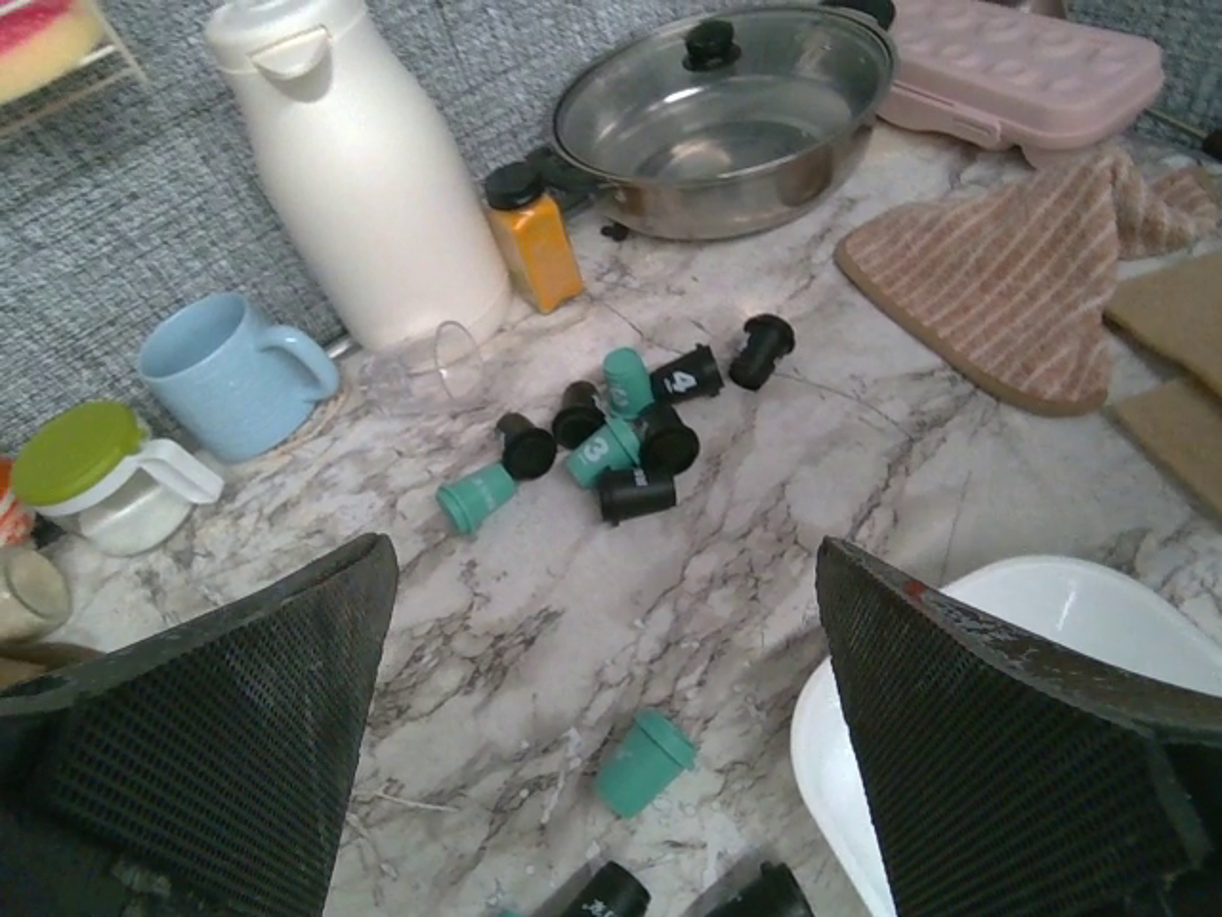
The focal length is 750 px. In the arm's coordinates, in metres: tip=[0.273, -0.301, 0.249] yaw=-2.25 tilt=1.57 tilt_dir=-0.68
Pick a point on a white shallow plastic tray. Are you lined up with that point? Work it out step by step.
White shallow plastic tray: at (1108, 621)
Where the gripper would land if lowered vertically: (713, 842)
Gap right in the picture ≈ 0.177 m
Gap up in the picture ≈ 0.063 m
Picture right, in the arm's axes = (cos(yaw), sin(yaw)) = (cos(-2.25), sin(-2.25)) = (-0.628, -0.778)
Picture up, in the arm's axes = (-sin(yaw), cos(yaw)) = (0.778, -0.628)
Move = gap right × picture right + gap up × picture up = 0.177 × (-0.628, -0.778) + 0.063 × (0.778, -0.628) = (-0.062, -0.177) m
Target = tip + move = (0.273, -0.301) + (-0.062, -0.177) = (0.211, -0.478) m
Length of the move = √((-0.062)² + (-0.177)²) = 0.188 m
Lined up (within 0.02 m)? 0.188 ≥ 0.02, so no
